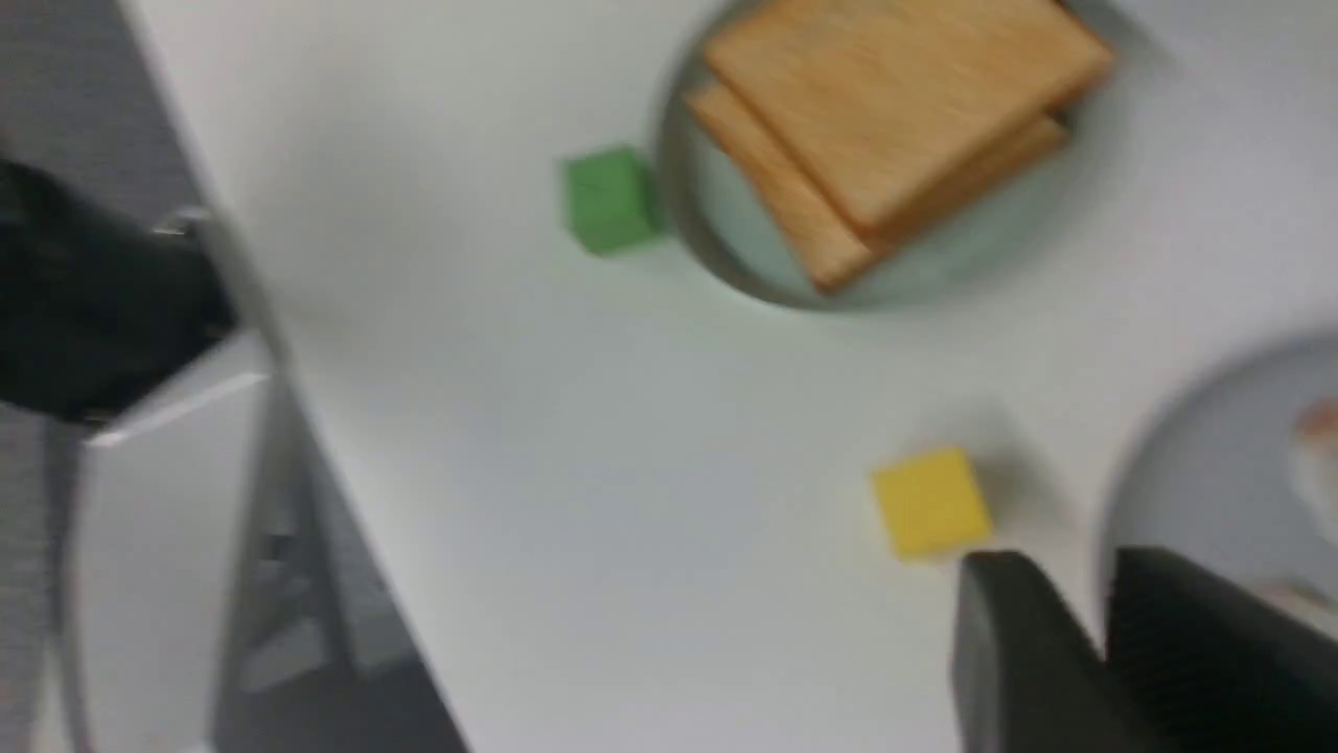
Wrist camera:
### Compare the depth of the green cube at x=610, y=205 and the yellow cube at x=936, y=516; which is closer to the camera?
The nearer one is the yellow cube.

### Tell me the width of the green cube at x=610, y=205 in the real world.
Something like 3.9 centimetres.

### Would you mind estimating how wide the yellow cube at x=936, y=516 is?
Something like 3.5 centimetres.

